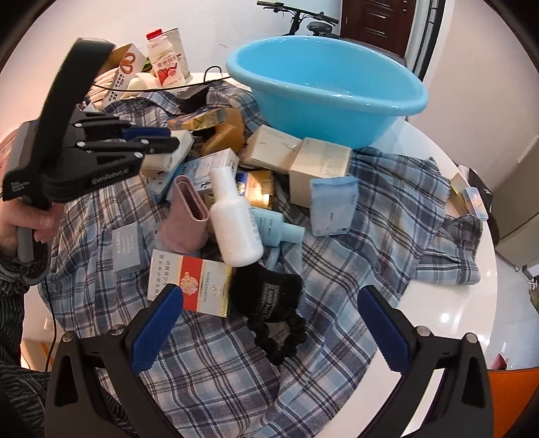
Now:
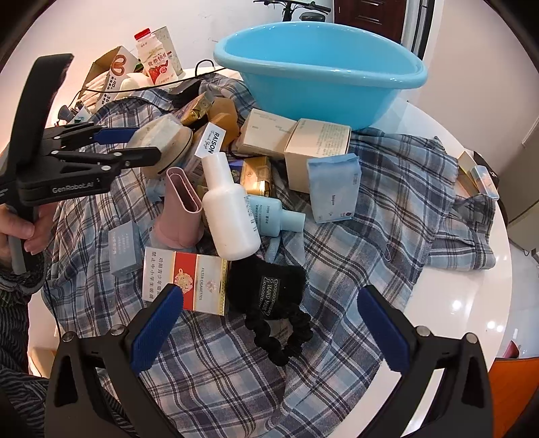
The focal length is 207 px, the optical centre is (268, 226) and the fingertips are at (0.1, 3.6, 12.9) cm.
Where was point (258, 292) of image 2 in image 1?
[260, 296]
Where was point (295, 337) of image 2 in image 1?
[291, 339]
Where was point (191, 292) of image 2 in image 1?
[196, 294]
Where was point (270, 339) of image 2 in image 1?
[269, 340]
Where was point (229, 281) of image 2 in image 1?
[232, 286]
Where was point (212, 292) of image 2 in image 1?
[216, 295]
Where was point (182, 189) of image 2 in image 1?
[188, 197]
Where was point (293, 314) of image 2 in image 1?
[290, 317]
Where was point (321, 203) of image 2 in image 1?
[320, 219]
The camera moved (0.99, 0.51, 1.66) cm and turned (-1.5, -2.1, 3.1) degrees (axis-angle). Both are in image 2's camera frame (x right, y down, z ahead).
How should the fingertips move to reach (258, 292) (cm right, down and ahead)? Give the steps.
Same point in image 1: (260, 296)
Lens distortion: small
Corrected for the turn = (260, 296) rotated by (1.5, 2.1, -3.1) degrees = (271, 290)
Shift in x = 271 - 258 = 13 px
Pixels from centre = 271 - 268 = 3 px
Depth = (focal length * move right - pixels from centre * move ahead) / shift = (207 * 0.99 - 3 * 1.66) / 13 = (204.93 - 4.98) / 13 = 199.95 / 13 = 15.4 cm
Right of the camera: about -0.8 cm
Down from the camera: about 5.1 cm
From the fingertips = (right, down, depth) - fingertips = (-0.8, 5.1, 15.4) - (0.1, 3.6, 12.9) = (-0.9, 1.5, 2.5) cm
Would the fingertips close on that exact spot? no
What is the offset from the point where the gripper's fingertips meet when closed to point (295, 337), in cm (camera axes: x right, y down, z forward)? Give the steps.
Same point in image 1: (291, 339)
Lens distortion: too large to triangulate
Depth by eye: about 15.3 cm
Right of the camera: about 2.2 cm
Down from the camera: about 9.2 cm
From the fingertips = (right, down, depth) - fingertips = (2.2, 9.2, 15.3) - (0.1, 3.6, 12.9) = (2.1, 5.6, 2.4) cm
Would the fingertips close on that exact spot? no
